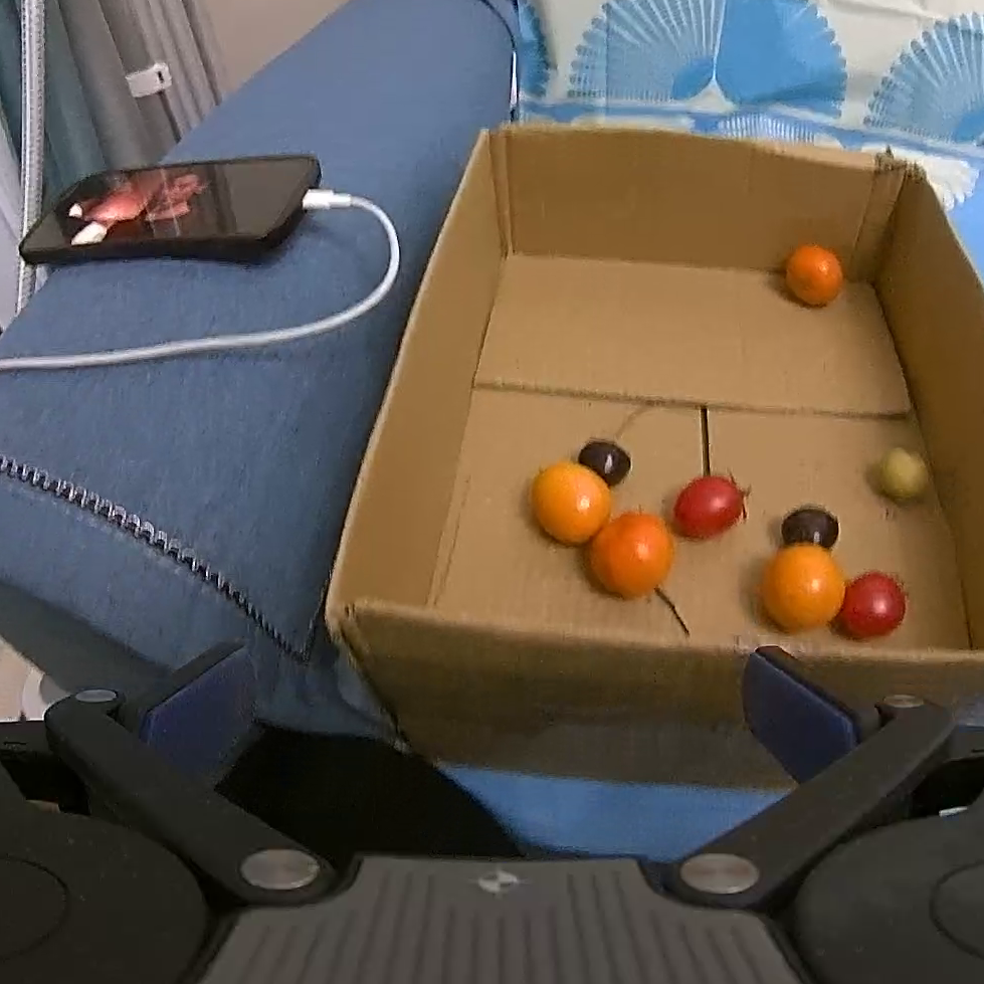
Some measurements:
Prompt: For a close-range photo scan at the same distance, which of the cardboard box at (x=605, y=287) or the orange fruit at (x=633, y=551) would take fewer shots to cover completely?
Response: The orange fruit.

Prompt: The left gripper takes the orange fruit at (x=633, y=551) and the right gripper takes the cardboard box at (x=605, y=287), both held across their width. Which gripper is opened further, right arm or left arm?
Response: Right arm.

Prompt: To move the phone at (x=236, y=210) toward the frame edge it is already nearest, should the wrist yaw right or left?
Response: Right.

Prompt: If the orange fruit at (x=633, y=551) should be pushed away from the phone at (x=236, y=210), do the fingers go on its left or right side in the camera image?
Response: Left.

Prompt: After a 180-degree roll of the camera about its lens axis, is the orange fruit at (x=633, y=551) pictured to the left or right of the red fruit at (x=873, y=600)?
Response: Right.

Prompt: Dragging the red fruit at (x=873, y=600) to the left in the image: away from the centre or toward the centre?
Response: Toward the centre.

